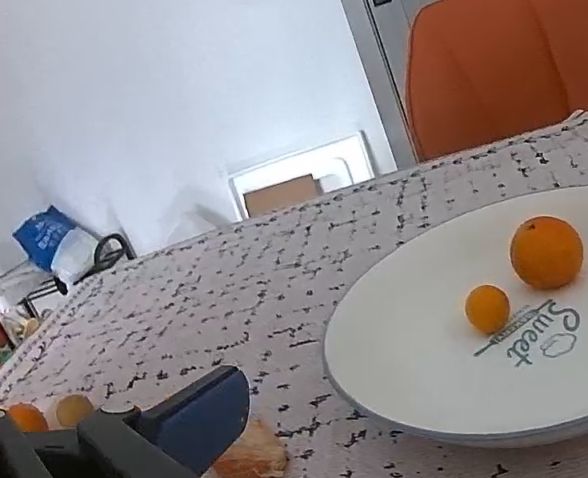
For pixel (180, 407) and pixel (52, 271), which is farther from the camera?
pixel (52, 271)

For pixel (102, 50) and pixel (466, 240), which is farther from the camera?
pixel (102, 50)

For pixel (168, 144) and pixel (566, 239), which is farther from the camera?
pixel (168, 144)

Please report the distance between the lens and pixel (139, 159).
6.6ft

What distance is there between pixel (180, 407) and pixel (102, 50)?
6.5ft

